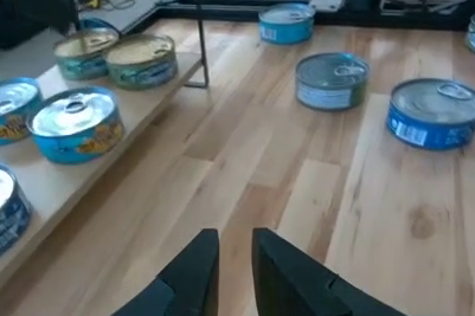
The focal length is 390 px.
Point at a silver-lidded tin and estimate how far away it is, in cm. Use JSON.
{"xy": [332, 72], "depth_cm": 44.8}
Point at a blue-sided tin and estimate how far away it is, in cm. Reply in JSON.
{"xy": [436, 110], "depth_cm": 37.0}
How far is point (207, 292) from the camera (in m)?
0.070
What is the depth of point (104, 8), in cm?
358.2
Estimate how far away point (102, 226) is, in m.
0.351
